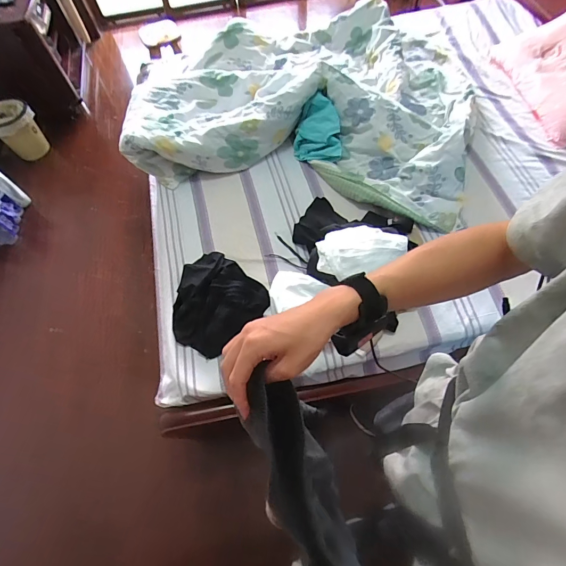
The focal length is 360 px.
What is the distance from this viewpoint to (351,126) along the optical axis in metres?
1.385

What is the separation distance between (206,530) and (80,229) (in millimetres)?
1551

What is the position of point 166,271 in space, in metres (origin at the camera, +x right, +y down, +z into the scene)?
(-0.407, -0.039, 1.284)

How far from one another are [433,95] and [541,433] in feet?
5.366

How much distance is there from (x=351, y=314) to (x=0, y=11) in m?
2.522

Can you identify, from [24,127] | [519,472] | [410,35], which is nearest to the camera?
[519,472]

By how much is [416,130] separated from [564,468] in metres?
1.396

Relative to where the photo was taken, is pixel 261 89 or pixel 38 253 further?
pixel 38 253

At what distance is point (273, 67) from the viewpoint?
1.716 m

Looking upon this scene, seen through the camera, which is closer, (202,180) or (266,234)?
(266,234)

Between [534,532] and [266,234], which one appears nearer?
[534,532]

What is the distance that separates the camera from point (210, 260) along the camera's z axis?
123.5 centimetres

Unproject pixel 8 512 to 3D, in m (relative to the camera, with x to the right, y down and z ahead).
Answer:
(-1.000, 0.838, 1.332)

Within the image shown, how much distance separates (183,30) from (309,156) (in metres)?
1.593

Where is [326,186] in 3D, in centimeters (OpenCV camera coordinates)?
(16.8, -37.5, 141.4)

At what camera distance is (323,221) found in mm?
1265

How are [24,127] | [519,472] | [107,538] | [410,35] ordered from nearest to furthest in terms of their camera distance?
[519,472] → [107,538] → [410,35] → [24,127]

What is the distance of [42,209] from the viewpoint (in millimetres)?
2086

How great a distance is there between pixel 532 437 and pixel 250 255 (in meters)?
1.065

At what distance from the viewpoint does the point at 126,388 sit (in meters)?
1.538

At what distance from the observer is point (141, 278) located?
1685 mm

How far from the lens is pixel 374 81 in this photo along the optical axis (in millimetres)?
1569

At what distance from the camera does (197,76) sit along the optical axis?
152.5 cm
